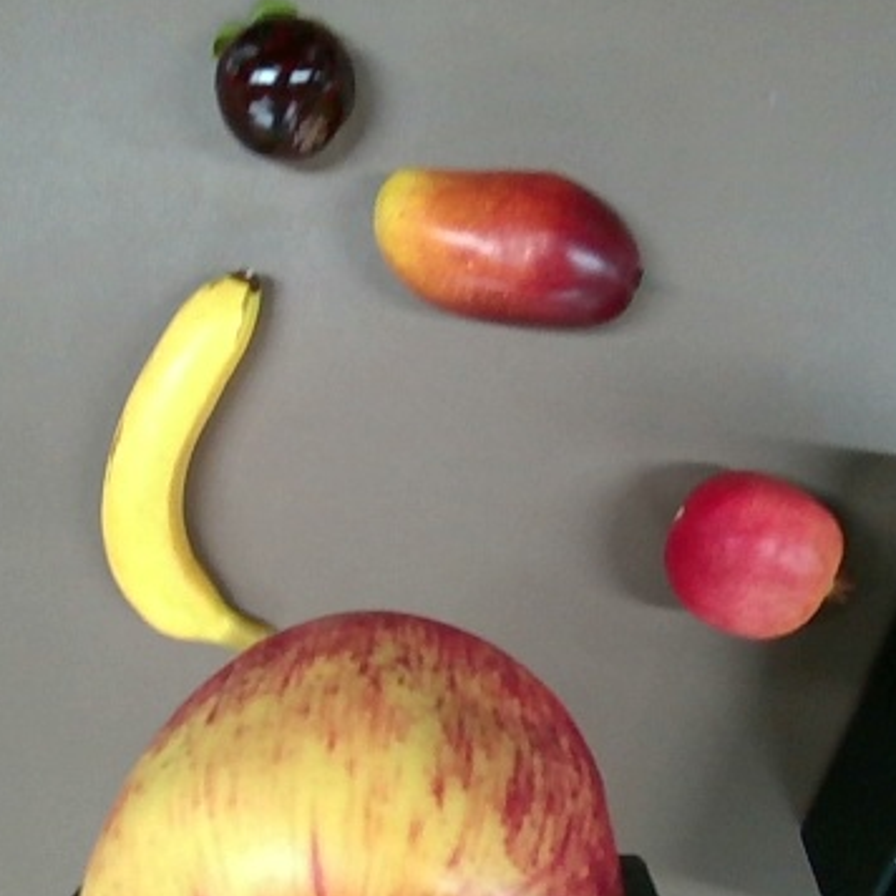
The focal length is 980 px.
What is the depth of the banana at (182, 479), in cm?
48.7
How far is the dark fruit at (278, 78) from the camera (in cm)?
39.1
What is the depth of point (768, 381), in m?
0.477
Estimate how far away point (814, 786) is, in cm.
53.5
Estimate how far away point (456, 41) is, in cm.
44.5
